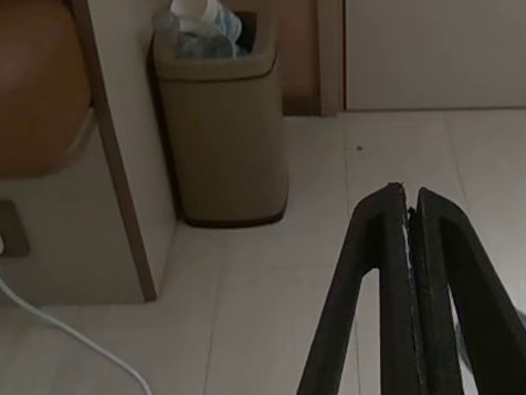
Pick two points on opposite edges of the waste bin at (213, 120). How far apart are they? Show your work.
True size ≈ 16.6 cm
Edge pixels: (167, 127), (282, 111)
Size in the image = √((282 - 167)² + (127 - 111)²) = 116 px
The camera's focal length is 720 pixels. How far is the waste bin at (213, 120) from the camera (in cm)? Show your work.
Distance from the camera = focal length · true size / size in the image = 720 · 16.6 / 116 = 103.0 cm
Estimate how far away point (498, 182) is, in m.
1.236
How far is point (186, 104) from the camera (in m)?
1.001
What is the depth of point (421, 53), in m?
1.315
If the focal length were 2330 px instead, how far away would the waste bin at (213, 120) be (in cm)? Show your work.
Distance from the camera = focal length · true size / size in the image = 2330 · 16.6 / 116 = 333.4 cm
